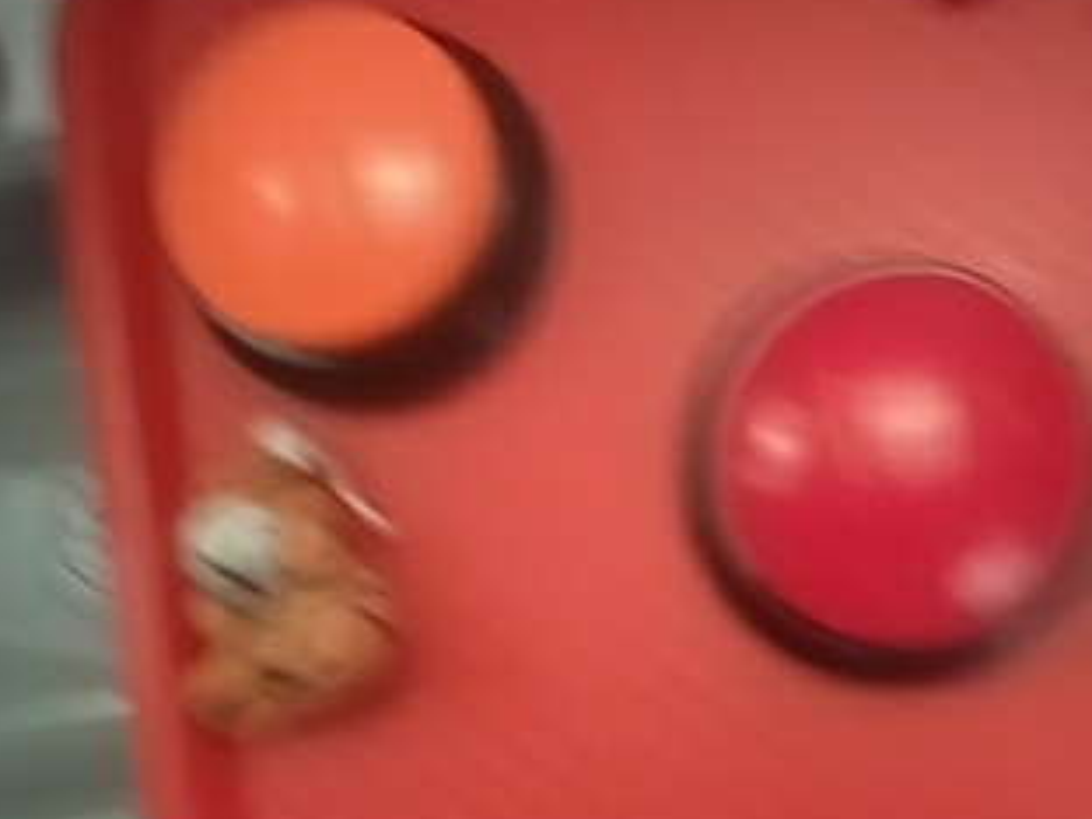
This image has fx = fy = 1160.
[request] Does the orange button near (x=323, y=176) measure narrower than 50 millimeters? Format: JSON
[reply] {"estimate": false}
[request] Which way, right or left, should the orange button near (x=323, y=176) be shifted to be centred horizontally in the image? Format: JSON
[reply] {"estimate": "right"}
